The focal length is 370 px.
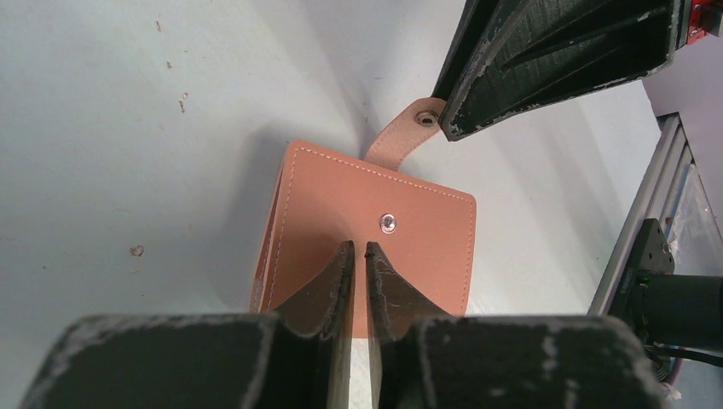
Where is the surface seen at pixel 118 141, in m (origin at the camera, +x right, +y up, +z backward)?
(-0.086, 0.023, -0.128)

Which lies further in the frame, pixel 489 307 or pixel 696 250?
pixel 696 250

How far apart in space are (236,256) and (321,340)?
0.112 m

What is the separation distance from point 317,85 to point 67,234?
0.116 m

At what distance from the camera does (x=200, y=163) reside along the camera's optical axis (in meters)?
0.143

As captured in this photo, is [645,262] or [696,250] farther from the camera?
[696,250]

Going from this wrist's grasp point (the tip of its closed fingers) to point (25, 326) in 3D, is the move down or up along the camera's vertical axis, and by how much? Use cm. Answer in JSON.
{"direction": "down", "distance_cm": 1.9}

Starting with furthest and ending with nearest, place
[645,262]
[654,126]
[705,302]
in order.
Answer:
[654,126], [645,262], [705,302]

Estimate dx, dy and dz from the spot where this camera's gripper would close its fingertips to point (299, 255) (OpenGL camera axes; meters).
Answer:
(-0.023, -0.001, 0.009)

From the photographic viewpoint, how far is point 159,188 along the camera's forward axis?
13.4 centimetres

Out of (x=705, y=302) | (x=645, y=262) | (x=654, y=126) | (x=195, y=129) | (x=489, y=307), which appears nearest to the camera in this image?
(x=195, y=129)

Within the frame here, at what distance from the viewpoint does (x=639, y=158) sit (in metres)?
0.409

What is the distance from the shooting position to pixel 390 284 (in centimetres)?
9.7

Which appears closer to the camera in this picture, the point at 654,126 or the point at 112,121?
the point at 112,121

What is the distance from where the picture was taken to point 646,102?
445 millimetres

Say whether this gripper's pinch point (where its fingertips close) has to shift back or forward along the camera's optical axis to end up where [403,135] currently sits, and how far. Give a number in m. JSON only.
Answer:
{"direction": "forward", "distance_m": 0.023}

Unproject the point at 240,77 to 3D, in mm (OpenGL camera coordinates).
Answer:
(-52, 55, -156)

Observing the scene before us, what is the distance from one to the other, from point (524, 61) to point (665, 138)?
473 mm

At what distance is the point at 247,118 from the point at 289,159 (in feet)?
0.098

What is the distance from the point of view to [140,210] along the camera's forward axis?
0.424ft

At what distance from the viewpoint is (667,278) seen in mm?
323

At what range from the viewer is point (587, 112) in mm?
345

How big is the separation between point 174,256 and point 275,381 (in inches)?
4.53

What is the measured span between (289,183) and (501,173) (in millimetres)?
170

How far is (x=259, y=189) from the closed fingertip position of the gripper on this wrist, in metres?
0.049

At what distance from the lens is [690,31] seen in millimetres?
121

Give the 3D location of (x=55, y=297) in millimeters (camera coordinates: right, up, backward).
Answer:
(-97, -29, -114)
